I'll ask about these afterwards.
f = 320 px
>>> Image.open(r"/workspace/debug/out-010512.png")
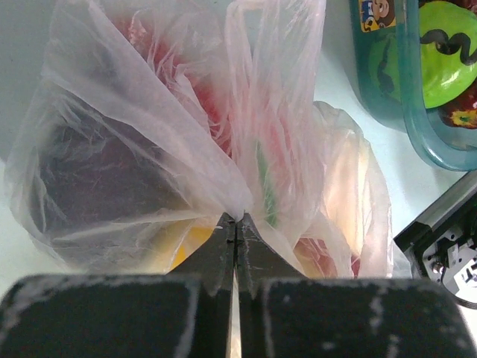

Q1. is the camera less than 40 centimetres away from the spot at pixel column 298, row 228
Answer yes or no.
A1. yes

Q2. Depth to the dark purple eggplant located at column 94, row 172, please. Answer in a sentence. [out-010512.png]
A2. From the lens, the dark purple eggplant located at column 94, row 172 is about 19.3 centimetres away.

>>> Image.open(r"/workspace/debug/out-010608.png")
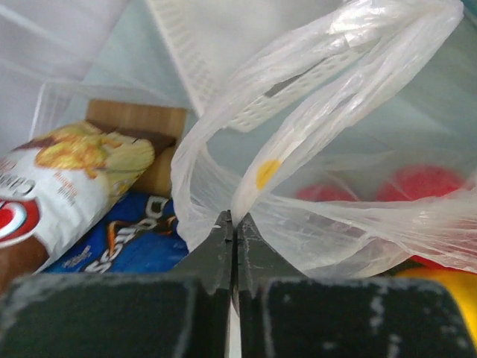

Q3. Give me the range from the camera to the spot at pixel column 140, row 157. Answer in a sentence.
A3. The spot at pixel column 140, row 157 appears at a camera distance of 38.3 centimetres.

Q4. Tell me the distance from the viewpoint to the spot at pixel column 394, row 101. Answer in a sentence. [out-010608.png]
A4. In camera coordinates, the spot at pixel column 394, row 101 has a depth of 31.0 centimetres.

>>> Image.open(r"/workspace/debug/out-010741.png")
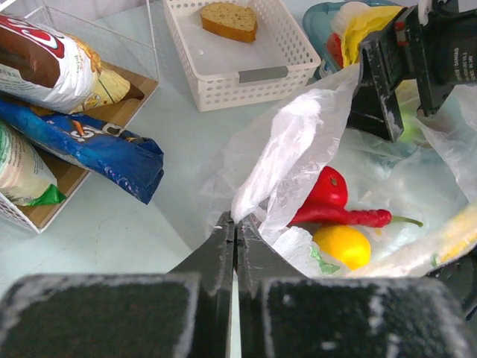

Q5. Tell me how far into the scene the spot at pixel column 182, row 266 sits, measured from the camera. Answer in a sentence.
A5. Judging by eye, the spot at pixel column 182, row 266 is 8.7 centimetres from the camera.

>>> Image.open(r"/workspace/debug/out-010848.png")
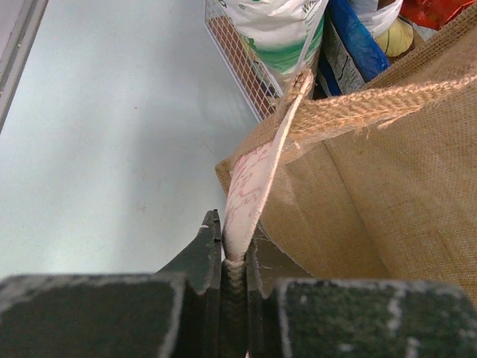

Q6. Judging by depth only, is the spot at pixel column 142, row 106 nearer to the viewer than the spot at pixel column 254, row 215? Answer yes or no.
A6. no

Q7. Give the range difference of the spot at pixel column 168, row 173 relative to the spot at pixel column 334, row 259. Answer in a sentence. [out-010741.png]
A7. How much farther the spot at pixel column 168, row 173 is than the spot at pixel column 334, row 259 from the camera: 8.8 centimetres.

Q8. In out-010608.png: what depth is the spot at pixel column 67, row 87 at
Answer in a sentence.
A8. The camera sees the spot at pixel column 67, row 87 at a depth of 48.8 centimetres.

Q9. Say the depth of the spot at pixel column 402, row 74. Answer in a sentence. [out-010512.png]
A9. The range from the camera to the spot at pixel column 402, row 74 is 21.1 centimetres.

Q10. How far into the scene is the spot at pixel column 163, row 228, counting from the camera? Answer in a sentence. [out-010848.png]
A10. Measured from the camera, the spot at pixel column 163, row 228 is 34.6 centimetres away.

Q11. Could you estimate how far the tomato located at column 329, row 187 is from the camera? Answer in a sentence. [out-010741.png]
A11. The photo places the tomato located at column 329, row 187 at a depth of 41.1 centimetres.

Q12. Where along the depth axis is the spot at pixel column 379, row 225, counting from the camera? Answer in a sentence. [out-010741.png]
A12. From where the picture was taken, the spot at pixel column 379, row 225 is about 43.9 centimetres away.

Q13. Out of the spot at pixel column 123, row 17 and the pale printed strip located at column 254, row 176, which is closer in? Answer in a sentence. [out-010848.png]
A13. Weighing the spot at pixel column 123, row 17 against the pale printed strip located at column 254, row 176 for camera distance, the nearer is the pale printed strip located at column 254, row 176.

